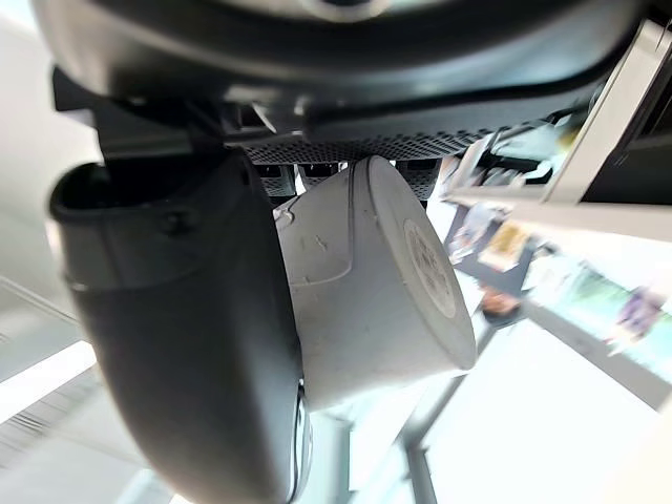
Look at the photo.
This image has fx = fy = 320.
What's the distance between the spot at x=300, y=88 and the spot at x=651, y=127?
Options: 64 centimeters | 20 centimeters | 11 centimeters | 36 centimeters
64 centimeters

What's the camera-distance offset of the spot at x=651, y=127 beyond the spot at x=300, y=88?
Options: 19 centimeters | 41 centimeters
41 centimeters

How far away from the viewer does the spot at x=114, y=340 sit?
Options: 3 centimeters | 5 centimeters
5 centimeters

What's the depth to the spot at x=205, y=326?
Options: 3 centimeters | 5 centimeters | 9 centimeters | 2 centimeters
5 centimeters

